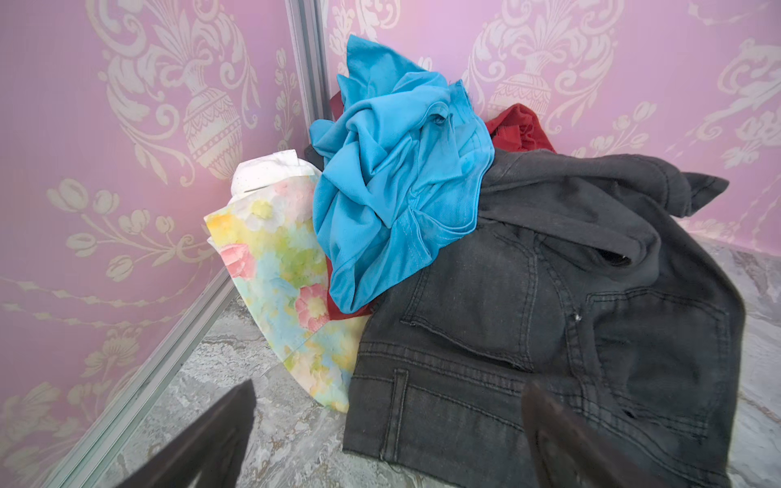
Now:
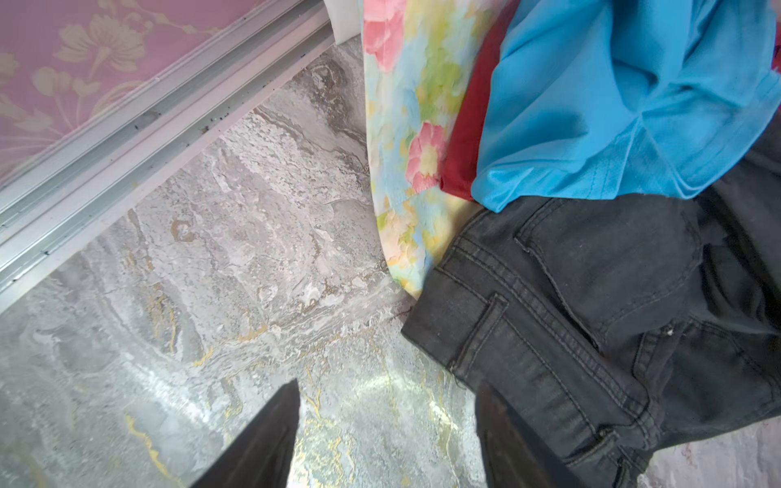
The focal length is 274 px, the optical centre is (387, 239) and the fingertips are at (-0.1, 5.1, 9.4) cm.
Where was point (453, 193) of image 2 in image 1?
[343, 317]
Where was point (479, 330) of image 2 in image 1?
[393, 408]
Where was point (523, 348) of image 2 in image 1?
[443, 403]
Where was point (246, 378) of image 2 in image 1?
out of view
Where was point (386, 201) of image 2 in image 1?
[286, 348]
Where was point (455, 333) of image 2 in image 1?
[377, 422]
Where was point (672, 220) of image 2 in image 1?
[486, 246]
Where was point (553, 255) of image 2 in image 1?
[443, 316]
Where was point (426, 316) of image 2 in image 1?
[351, 422]
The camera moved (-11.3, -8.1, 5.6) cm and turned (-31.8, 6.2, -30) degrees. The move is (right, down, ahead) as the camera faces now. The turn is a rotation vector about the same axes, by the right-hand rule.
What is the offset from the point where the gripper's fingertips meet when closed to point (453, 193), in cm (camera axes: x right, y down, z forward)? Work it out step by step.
In image 1: (343, 317)
Lens distortion: small
With the camera's turn undone = (343, 317) rotated by (31.8, -6.2, 30) degrees = (317, 125)
Parallax in x = 317 - 453 = -136 px
Pixels from centre = 317 - 387 = -70 px
Depth = (focal length · move right - pixels from centre · move ahead) / parallax = (274 · (-11.3) - (-70) · 5.6) / (-136) = (-3096.2 - (-392)) / (-136) = -2704.2 / (-136) = 19.9 cm
Right of the camera ≈ 4.8 cm
Down from the camera ≈ -3.1 cm
Offset = (right, down, depth) - fingertips = (4.8, -3.1, 19.9) - (-0.1, 5.1, 9.4) = (4.9, -8.2, 10.5) cm
Between the fingers? no
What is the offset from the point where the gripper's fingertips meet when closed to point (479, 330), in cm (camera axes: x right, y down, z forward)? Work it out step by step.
In image 1: (393, 408)
Lens distortion: small
With the camera's turn undone = (393, 408) rotated by (31.8, -6.2, 30) degrees = (327, 222)
Parallax in x = 327 - 479 = -152 px
Pixels from centre = 327 - 387 = -60 px
Depth = (focal length · move right - pixels from centre · move ahead) / parallax = (274 · (-11.3) - (-60) · 5.6) / (-152) = (-3096.2 - (-336)) / (-152) = -2760.2 / (-152) = 18.2 cm
Right of the camera ≈ 6.1 cm
Down from the camera ≈ 5.7 cm
Offset = (right, down, depth) - fingertips = (6.1, 5.7, 18.2) - (-0.1, 5.1, 9.4) = (6.2, 0.6, 8.8) cm
Between the fingers? no
